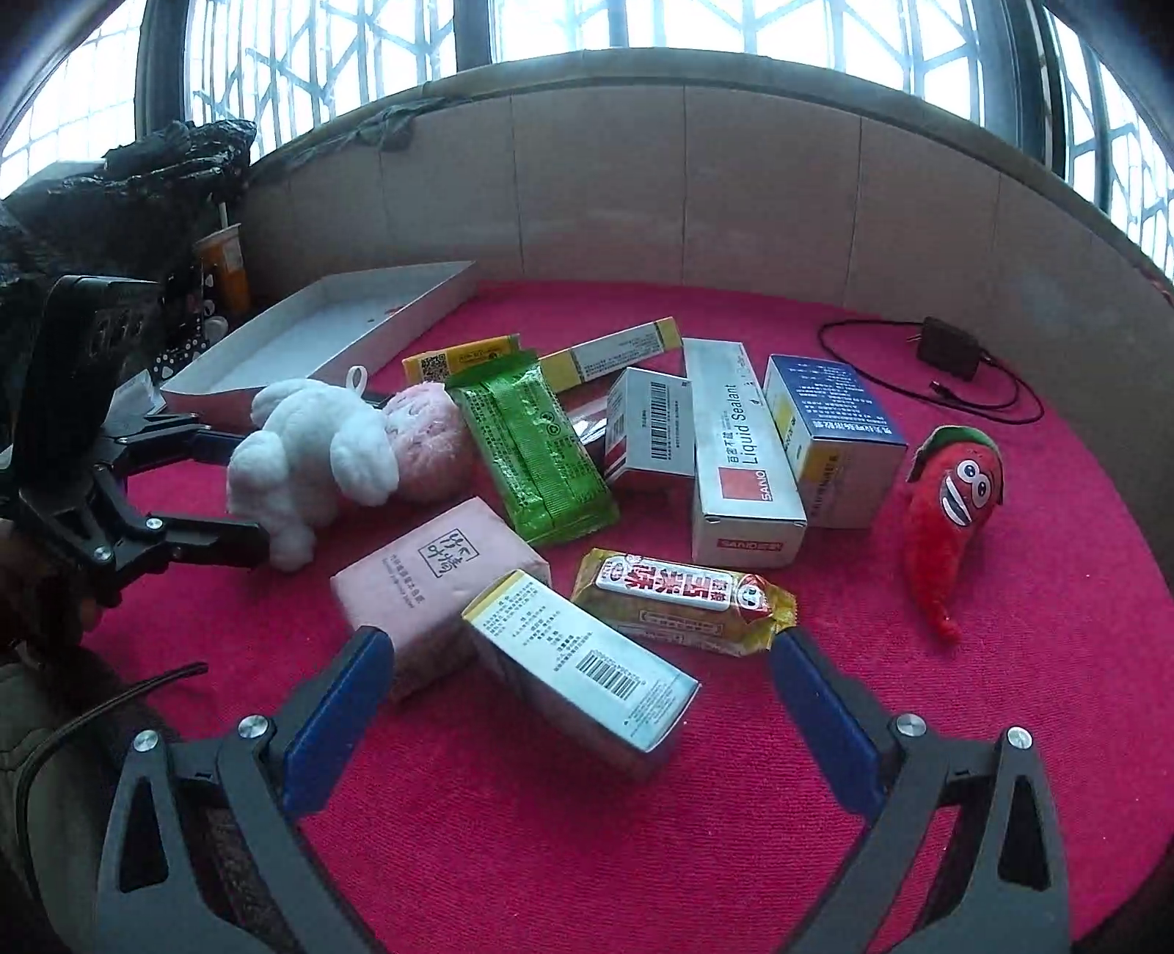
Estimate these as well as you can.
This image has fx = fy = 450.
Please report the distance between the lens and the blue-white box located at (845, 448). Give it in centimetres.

I'd say 16.5 cm.

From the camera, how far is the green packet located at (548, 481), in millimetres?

Depth: 195 mm.

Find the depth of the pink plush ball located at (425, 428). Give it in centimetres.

Maybe 20.0 cm.

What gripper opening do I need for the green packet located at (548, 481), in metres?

About 0.042 m across.

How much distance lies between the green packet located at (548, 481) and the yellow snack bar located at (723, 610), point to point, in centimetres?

Straight line: 9.2 cm.

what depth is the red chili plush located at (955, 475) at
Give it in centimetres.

It's roughly 15.8 cm from the lens.

